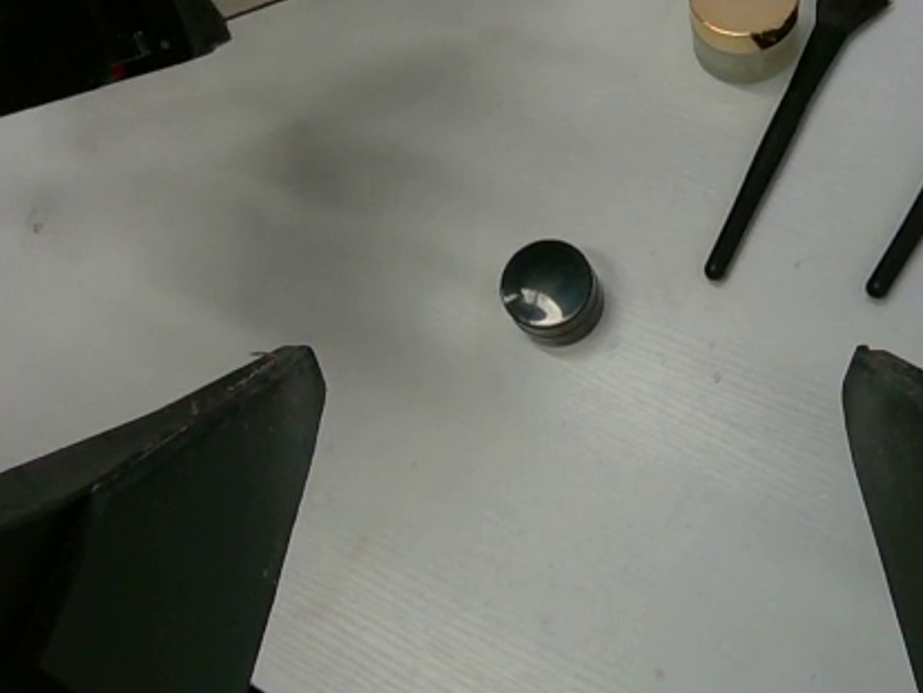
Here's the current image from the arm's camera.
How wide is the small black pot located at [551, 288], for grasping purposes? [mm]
45 millimeters
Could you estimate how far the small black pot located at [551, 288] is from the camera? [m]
0.411 meters
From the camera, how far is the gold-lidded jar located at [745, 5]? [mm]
432 millimeters
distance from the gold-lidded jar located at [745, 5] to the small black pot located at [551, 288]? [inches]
6.6 inches
